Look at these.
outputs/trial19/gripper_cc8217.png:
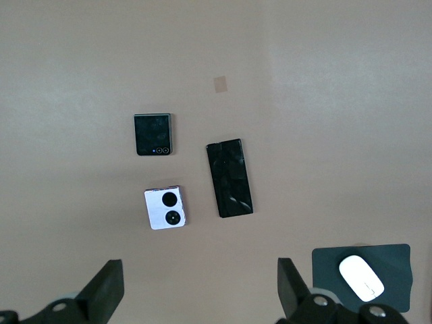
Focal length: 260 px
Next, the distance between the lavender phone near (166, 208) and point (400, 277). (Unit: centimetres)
52.8
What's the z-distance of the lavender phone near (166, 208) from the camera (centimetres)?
54.6
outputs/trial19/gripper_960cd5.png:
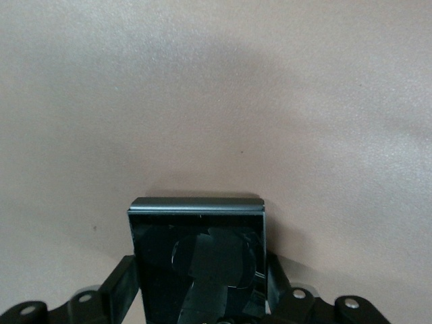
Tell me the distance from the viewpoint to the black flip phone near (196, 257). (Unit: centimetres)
13.9
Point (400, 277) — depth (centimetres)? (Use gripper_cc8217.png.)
56.2
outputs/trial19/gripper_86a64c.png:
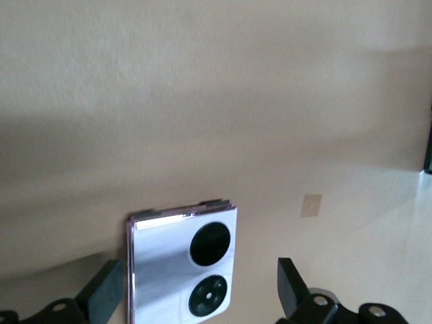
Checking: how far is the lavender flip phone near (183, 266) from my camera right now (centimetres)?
17.4
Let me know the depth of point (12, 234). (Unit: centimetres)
13.1
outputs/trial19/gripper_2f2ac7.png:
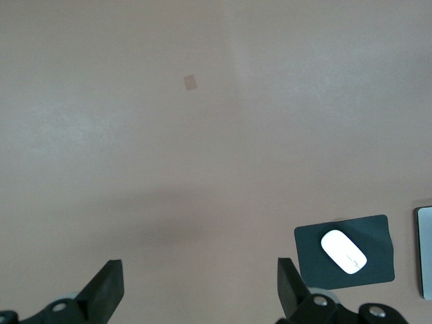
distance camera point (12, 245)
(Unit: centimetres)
63.8
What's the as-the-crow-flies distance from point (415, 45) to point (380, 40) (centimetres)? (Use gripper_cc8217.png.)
6.6
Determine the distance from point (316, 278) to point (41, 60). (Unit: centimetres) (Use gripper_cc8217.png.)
73.5
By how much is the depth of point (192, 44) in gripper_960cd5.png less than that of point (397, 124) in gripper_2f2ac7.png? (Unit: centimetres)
42.0
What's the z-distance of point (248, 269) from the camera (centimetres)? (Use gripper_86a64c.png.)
23.2
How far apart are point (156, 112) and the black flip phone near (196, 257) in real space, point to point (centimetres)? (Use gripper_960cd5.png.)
8.0
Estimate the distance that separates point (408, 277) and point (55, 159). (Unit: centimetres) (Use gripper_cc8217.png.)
80.1
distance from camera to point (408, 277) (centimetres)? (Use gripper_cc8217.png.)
56.1
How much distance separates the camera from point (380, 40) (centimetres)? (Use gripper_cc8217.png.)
49.0
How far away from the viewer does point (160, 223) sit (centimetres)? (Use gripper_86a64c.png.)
15.9
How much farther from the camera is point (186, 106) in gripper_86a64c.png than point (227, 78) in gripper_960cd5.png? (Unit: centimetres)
3.9
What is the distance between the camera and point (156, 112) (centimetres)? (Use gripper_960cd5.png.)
13.9
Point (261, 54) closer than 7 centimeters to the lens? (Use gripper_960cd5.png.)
no
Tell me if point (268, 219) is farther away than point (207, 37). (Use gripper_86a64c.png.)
yes
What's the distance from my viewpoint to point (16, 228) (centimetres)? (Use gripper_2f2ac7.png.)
63.2
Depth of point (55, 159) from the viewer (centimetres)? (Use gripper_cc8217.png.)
55.4
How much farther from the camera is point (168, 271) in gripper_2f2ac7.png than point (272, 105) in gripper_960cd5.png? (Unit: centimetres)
49.4
